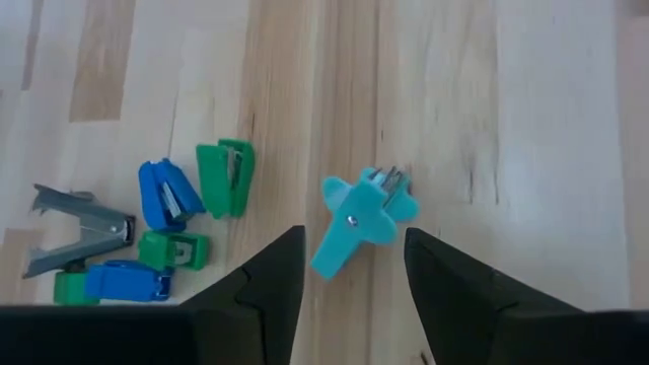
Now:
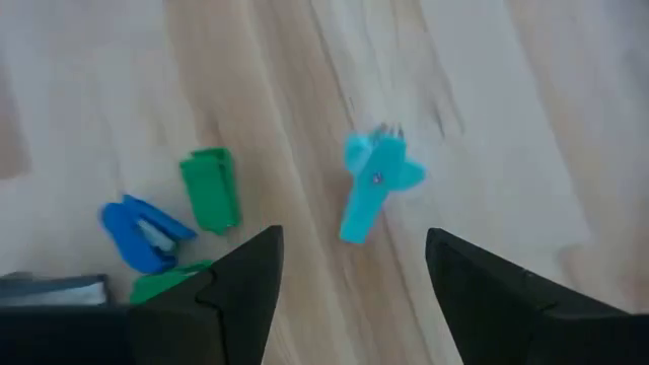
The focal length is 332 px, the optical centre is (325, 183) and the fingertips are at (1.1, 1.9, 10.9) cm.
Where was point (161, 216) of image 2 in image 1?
[183, 185]
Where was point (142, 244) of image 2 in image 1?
[158, 204]
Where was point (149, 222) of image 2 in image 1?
[169, 188]
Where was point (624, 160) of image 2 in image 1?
out of view
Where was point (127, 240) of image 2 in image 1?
[148, 197]
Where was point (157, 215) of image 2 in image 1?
[178, 184]
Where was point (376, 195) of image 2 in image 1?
[352, 237]
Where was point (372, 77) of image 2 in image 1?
[414, 116]
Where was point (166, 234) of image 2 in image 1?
[178, 203]
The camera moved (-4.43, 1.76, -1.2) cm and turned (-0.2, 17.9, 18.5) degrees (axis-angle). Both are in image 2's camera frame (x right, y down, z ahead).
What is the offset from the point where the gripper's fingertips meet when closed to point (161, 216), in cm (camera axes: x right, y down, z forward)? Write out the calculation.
Match in image 1: (183, 185)
Lens distortion: small
Corrected for the turn = (183, 185) rotated by (0.2, -17.9, -18.5) degrees = (48, 258)
Shift in x = 48 - 161 = -113 px
Pixels from centre = 48 - 325 = -277 px
Depth = (focal length * move right - pixels from centre * move ahead) / shift = (332 * (-4.43) - (-277) * (-1.2)) / (-113) = (-1470.76 - 332.4) / (-113) = -1803.16 / (-113) = 16.0 cm
Right of the camera = (x - centre x) * depth / focal length = (161 - 325) * 16.0 / 332 = -7.9 cm
Down from the camera = (y - centre y) * depth / focal length = (216 - 183) * 16.0 / 332 = 1.6 cm
From the fingertips = (right, down, depth) - fingertips = (-7.9, 1.6, 16.0) - (1.1, 1.9, 10.9) = (-9.0, -0.3, 5.1) cm
Would the fingertips close on that exact spot? no
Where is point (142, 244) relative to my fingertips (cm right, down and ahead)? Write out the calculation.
Match in image 1: (158, 204)
Lens distortion: small
Corrected for the turn = (158, 204) rotated by (0.2, -17.9, -18.5) degrees = (21, 292)
Shift in x = 21 - 142 = -121 px
Pixels from centre = 21 - 325 = -304 px
Depth = (focal length * move right - pixels from centre * move ahead) / shift = (332 * (-4.43) - (-304) * (-1.2)) / (-121) = (-1470.76 - 364.8) / (-121) = -1835.56 / (-121) = 15.2 cm
Right of the camera = (x - centre x) * depth / focal length = (142 - 325) * 15.2 / 332 = -8.4 cm
Down from the camera = (y - centre y) * depth / focal length = (244 - 183) * 15.2 / 332 = 2.8 cm
From the fingertips = (right, down, depth) - fingertips = (-8.4, 2.8, 15.2) - (1.1, 1.9, 10.9) = (-9.5, 0.9, 4.3) cm
Would the fingertips close on that exact spot? no
